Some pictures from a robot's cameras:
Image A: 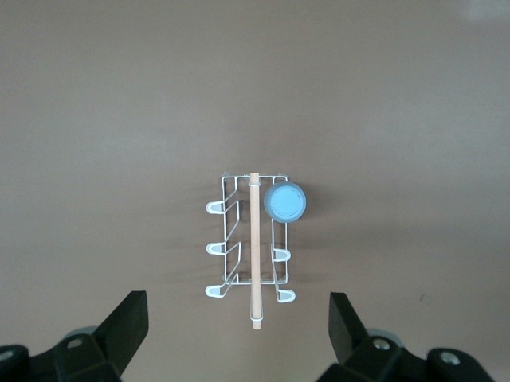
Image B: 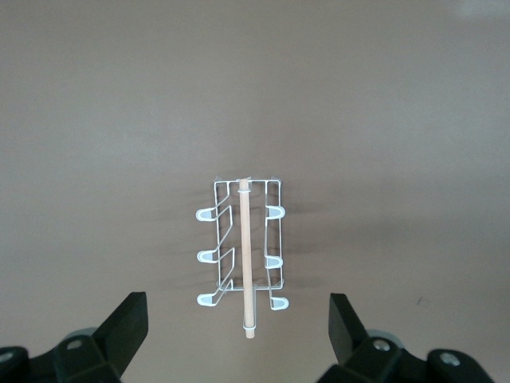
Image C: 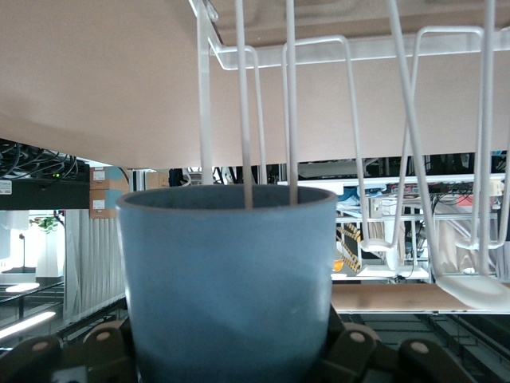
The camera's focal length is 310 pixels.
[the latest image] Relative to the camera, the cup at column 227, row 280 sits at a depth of 78 millimetres.
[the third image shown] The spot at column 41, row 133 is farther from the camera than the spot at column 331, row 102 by 97 millimetres.
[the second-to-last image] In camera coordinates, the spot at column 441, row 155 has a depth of 624 millimetres.
